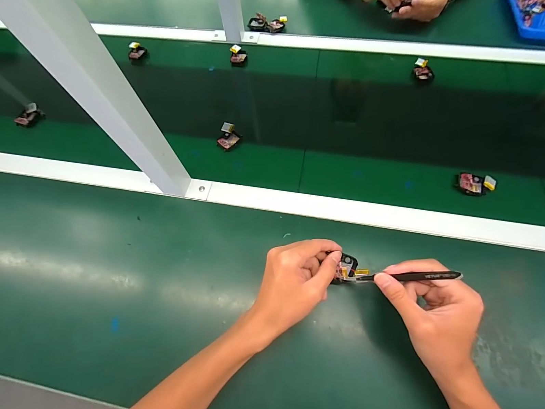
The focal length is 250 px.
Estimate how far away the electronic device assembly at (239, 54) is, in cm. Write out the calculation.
Opposite edges: (237, 44), (237, 65)
Real span across the view ≈ 4.9 cm
Span in pixels = 65 - 44 = 21 px
Distance from the camera = focal length · real span / span in pixels = 250 · 4.9 / 21 = 58.3 cm
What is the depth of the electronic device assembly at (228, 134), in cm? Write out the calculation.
Opposite edges: (234, 124), (217, 144)
Real span across the view ≈ 5.1 cm
Span in pixels = √((234 - 217)² + (144 - 124)²) = 26 px
Distance from the camera = focal length · real span / span in pixels = 250 · 5.1 / 26 = 49.0 cm
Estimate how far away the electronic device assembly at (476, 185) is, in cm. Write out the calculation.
Opposite edges: (455, 182), (496, 188)
Real span across the view ≈ 6.9 cm
Span in pixels = √((496 - 455)² + (188 - 182)²) = 41 px
Distance from the camera = focal length · real span / span in pixels = 250 · 6.9 / 41 = 42.1 cm
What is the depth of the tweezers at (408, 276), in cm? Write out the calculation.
Opposite edges: (338, 279), (462, 275)
Real span across the view ≈ 14.6 cm
Span in pixels = √((462 - 338)² + (279 - 275)²) = 124 px
Distance from the camera = focal length · real span / span in pixels = 250 · 14.6 / 124 = 29.4 cm
